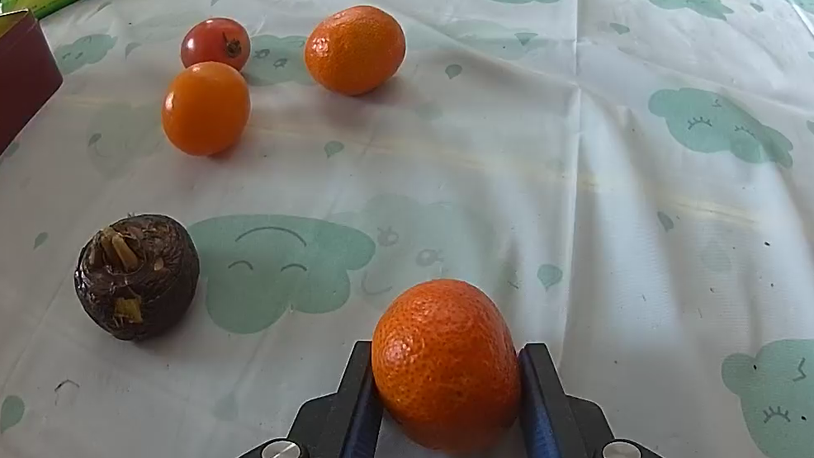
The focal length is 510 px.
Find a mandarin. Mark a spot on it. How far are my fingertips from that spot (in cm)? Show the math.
Where the fingertips would meet: at (450, 365), depth ≈ 12.9 cm
Mandarin: at (447, 365), depth ≈ 9.4 cm
Forward = object depth − fingertip depth = 9.4 − 12.9 = -3.5 cm
Right of the fingertips ≈ -0.1 cm
Down from the fingertips ≈ -1.0 cm
Straight-line distance = √(forward² + right² + down²) = √((-3.5)² + (-0.1)² + (-1.0)²) = 3.6 cm
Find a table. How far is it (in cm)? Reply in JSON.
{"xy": [693, 204], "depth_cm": 16.6}
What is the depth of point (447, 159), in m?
0.179
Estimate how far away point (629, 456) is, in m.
0.073
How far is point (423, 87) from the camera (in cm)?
20.8
